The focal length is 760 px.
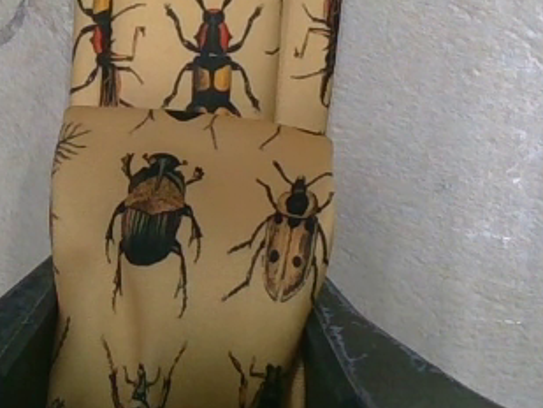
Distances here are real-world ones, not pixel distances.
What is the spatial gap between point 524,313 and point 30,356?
105 mm

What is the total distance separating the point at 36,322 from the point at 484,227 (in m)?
0.095

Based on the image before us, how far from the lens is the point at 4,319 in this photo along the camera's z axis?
0.104 meters

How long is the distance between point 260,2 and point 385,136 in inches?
1.49

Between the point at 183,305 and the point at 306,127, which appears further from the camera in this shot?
the point at 306,127

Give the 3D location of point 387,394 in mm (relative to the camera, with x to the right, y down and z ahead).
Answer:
(12, 20, 82)

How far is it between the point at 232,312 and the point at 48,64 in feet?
0.236

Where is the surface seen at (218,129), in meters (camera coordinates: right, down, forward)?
(-0.009, -0.013, 0.125)

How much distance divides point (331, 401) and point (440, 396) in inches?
0.48

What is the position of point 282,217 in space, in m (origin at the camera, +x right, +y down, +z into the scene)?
(0.001, 0.002, 0.119)

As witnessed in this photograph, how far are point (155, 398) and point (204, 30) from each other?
0.228ft

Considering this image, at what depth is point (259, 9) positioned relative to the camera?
0.145 meters

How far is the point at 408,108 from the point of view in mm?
158

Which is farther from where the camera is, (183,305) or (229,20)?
(229,20)

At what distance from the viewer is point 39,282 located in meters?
0.120

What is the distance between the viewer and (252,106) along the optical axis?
145mm

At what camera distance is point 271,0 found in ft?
0.477

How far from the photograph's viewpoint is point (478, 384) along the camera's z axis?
0.159 m

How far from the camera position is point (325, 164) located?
0.126 m

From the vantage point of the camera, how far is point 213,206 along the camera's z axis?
0.118m
